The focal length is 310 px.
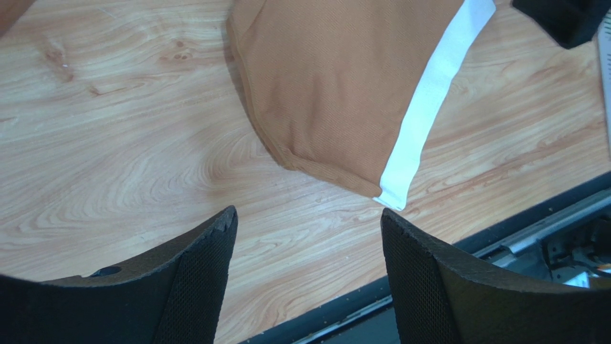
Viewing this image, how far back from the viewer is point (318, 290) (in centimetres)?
32.2

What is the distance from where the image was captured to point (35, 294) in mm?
43

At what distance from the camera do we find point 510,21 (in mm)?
367

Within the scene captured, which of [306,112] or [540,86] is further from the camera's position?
[540,86]

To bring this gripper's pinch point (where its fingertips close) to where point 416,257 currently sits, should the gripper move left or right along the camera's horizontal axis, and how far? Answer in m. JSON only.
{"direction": "right", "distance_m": 0.035}

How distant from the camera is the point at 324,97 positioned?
0.306m

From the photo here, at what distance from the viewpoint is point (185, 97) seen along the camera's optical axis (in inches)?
10.60

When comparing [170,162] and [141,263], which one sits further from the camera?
[170,162]

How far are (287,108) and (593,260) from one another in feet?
1.530

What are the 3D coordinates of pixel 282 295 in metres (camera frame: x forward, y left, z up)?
(0.311, 0.028, -0.122)

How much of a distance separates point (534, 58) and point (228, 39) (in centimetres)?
36.9

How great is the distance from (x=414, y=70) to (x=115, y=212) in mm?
322

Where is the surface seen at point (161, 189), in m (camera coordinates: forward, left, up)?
(0.270, 0.130, -0.013)

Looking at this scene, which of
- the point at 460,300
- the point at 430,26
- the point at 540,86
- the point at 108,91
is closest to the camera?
the point at 460,300

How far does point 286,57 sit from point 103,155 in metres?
0.180

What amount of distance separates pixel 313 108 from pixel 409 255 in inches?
8.66

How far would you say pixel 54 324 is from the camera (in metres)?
0.048

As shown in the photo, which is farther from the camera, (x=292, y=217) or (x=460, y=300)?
(x=292, y=217)

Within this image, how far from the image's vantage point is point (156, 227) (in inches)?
10.67

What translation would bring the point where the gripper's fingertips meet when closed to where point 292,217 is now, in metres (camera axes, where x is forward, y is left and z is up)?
(0.158, 0.016, -0.023)

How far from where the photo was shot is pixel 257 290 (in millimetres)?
303

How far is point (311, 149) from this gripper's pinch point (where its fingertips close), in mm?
164

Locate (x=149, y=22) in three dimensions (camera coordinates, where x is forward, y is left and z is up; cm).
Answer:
(25.6, 13.4, 12.7)

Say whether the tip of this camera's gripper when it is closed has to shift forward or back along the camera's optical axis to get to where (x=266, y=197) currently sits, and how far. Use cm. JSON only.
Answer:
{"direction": "forward", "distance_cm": 14.8}

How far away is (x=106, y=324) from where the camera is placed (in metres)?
0.056

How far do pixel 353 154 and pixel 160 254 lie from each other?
25.2cm

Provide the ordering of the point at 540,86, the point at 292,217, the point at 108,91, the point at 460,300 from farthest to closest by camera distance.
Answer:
the point at 540,86
the point at 292,217
the point at 108,91
the point at 460,300
